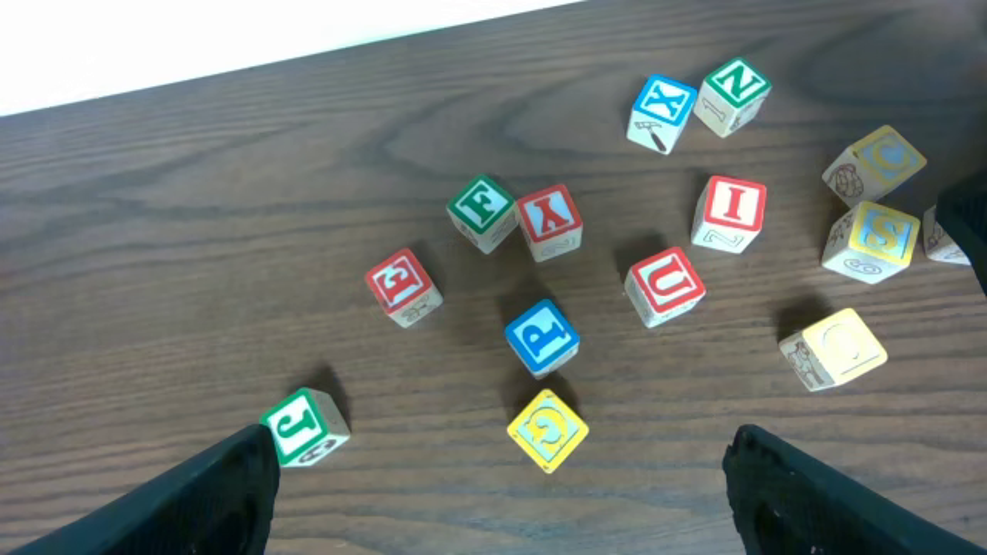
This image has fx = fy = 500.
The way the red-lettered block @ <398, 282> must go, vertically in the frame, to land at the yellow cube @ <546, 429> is down.
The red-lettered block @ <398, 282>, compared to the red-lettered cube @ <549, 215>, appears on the left side in the image.
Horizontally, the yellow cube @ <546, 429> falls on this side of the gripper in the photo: right
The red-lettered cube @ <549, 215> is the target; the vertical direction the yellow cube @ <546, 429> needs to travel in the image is up.
